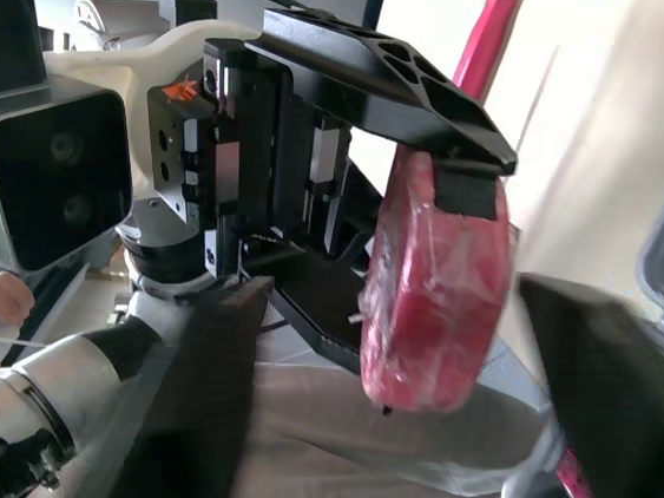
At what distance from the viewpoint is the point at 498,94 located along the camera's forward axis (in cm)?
30.9

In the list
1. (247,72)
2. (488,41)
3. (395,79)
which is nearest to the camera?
(395,79)

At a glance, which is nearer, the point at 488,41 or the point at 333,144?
the point at 333,144

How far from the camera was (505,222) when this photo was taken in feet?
0.254

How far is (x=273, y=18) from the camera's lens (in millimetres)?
121

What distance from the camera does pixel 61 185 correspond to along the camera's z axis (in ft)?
0.395

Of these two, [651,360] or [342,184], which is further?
[342,184]

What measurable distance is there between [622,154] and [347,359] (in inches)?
6.76

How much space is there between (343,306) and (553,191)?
168mm

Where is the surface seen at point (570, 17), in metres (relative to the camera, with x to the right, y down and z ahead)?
(0.132, -0.129, 0.250)

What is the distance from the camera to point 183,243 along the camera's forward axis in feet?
0.896

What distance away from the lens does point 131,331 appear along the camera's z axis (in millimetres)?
293

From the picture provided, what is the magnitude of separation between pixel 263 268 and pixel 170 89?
0.200 ft

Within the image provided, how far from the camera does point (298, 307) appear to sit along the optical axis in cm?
13.8

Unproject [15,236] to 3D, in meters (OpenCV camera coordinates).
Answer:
(-0.070, -0.003, 0.105)

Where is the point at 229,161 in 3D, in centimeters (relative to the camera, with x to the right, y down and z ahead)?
(-2.9, -2.5, 13.2)

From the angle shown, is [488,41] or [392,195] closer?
[392,195]

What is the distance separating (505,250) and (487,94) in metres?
0.283

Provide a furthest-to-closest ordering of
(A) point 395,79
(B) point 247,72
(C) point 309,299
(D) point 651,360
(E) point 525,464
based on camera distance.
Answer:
(E) point 525,464, (C) point 309,299, (B) point 247,72, (A) point 395,79, (D) point 651,360

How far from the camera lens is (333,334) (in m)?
0.126

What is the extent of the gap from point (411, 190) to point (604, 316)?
3.8 cm

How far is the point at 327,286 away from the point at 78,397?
0.629 ft

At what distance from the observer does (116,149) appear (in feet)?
0.461
